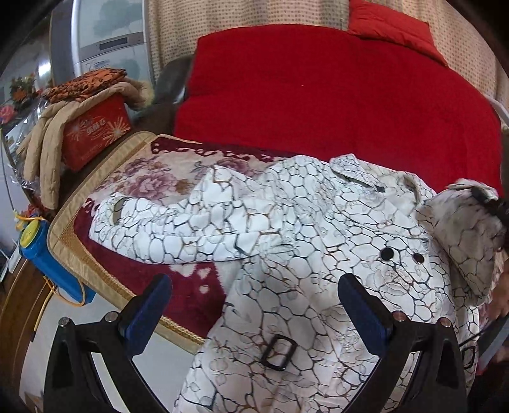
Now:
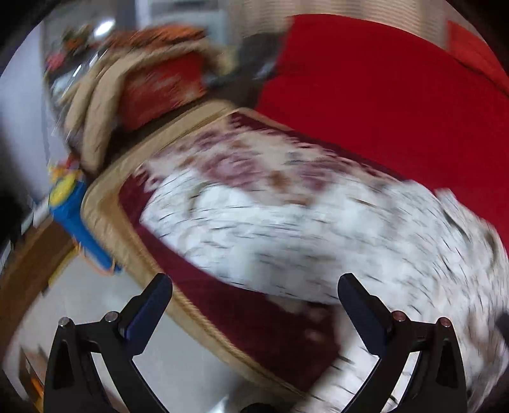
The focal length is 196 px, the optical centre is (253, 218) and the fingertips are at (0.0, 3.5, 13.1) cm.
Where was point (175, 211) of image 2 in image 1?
[108, 223]
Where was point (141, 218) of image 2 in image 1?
[89, 235]
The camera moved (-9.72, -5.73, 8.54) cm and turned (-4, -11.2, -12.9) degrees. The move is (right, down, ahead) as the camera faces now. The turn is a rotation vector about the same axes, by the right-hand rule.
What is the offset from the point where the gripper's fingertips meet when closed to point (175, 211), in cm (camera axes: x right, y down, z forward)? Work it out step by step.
In image 1: (108, 223)
Lens distortion: too large to triangulate
Estimated depth ≈ 24.9 cm
Right of the camera ≈ -10.5 cm
Down from the camera ≈ -1.0 cm
From the fingertips = (right, down, depth) - fingertips = (-10.5, -1.0, 24.9) - (0.0, 3.5, 13.1) = (-10.5, -4.5, 11.8) cm
Between the fingers? no
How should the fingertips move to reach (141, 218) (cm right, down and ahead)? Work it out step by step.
In image 1: (89, 235)
Lens distortion: too large to triangulate
Estimated depth ≈ 26.7 cm
Right of the camera ≈ -17.3 cm
Down from the camera ≈ 0.0 cm
From the fingertips = (right, down, depth) - fingertips = (-17.3, 0.0, 26.7) - (0.0, 3.5, 13.1) = (-17.3, -3.5, 13.6) cm
Between the fingers? no
